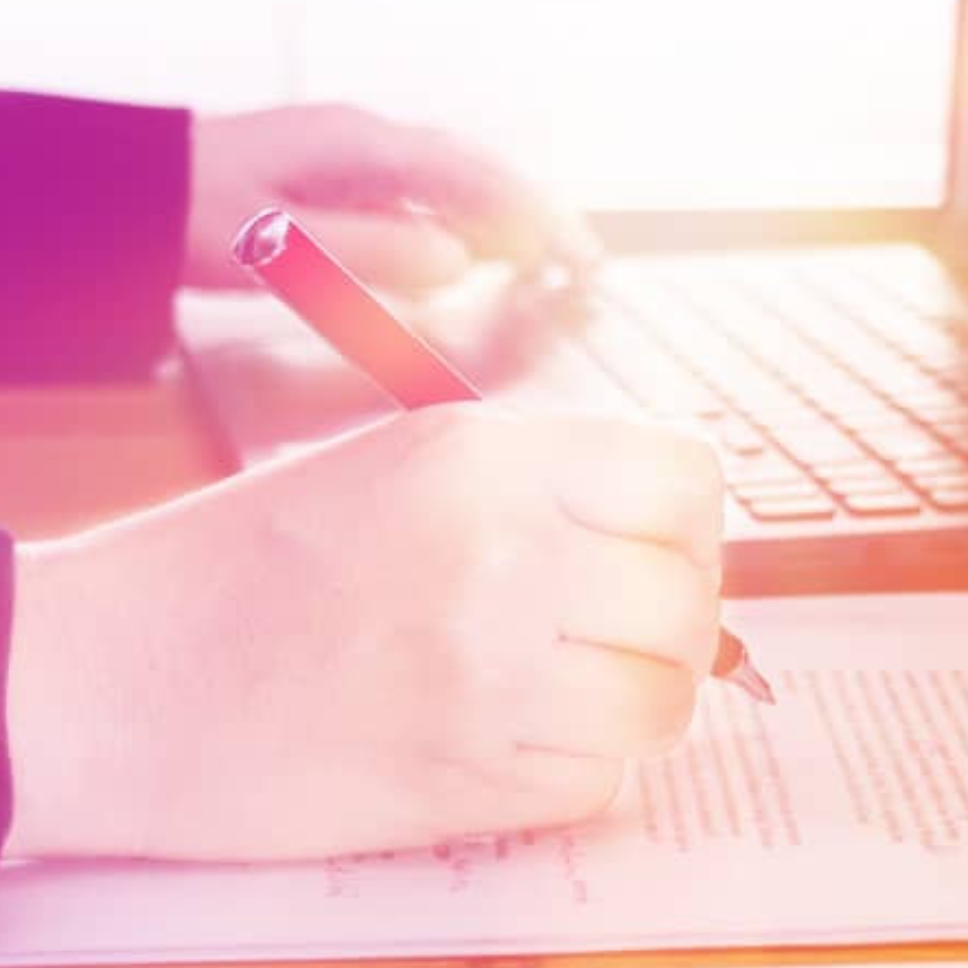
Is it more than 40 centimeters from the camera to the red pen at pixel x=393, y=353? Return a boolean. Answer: true
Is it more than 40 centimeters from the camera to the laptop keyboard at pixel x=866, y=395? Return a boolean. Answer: true
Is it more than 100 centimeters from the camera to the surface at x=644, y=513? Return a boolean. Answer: false
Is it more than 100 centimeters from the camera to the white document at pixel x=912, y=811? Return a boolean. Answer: false
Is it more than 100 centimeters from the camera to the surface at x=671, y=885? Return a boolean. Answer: false
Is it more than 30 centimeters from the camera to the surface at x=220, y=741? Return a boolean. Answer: true
